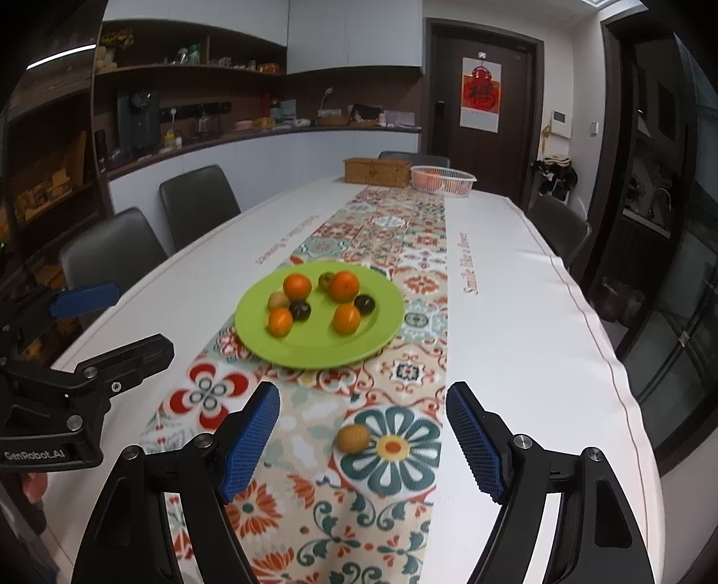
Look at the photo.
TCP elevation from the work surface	0.122 meters
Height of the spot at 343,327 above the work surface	0.020 meters
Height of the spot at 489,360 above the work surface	0.000 meters
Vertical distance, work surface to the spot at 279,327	0.024 meters
